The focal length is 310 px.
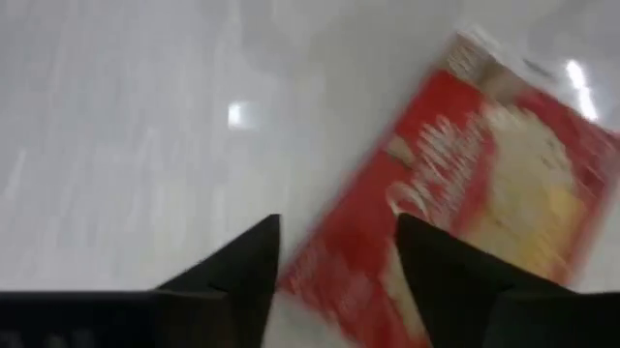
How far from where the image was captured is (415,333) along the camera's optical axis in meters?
0.126

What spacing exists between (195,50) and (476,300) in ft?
0.579

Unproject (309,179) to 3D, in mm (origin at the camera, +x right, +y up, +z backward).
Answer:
(-1, -1, -155)

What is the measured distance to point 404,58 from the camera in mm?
182

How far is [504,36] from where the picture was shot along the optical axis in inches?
7.55

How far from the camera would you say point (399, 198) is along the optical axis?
5.59 inches

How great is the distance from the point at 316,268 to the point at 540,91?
0.480 ft

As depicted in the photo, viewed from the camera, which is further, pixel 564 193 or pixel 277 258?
pixel 564 193

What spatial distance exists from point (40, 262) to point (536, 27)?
297mm

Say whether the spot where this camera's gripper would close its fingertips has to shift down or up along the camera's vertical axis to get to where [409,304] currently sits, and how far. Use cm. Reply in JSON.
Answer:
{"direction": "down", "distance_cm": 3.3}

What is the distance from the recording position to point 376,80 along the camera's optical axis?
17.5cm

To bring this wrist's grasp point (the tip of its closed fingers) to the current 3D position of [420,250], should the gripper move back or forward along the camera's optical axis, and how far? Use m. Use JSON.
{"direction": "back", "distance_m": 0.023}

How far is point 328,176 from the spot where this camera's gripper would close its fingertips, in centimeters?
5.0

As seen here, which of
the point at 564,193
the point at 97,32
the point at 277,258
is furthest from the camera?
the point at 97,32

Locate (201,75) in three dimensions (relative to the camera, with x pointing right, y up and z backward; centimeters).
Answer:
(-6.0, 5.5, -16.9)

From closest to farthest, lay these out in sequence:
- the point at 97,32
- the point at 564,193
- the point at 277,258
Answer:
the point at 277,258
the point at 564,193
the point at 97,32

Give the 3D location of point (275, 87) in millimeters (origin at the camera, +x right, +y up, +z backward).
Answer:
(-20, 49, -170)

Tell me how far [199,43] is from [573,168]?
20.4 cm

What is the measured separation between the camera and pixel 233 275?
0.065m

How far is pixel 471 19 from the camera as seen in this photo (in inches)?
7.65

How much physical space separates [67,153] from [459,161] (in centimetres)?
18.9

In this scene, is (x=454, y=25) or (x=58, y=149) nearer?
(x=58, y=149)

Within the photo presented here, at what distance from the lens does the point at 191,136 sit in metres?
0.158

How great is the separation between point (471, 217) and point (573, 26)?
0.159 m

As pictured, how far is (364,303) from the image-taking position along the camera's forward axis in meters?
0.129

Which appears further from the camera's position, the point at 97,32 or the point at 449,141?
the point at 97,32

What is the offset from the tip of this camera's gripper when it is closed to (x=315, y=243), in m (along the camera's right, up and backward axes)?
(-0.009, -0.010, -0.030)
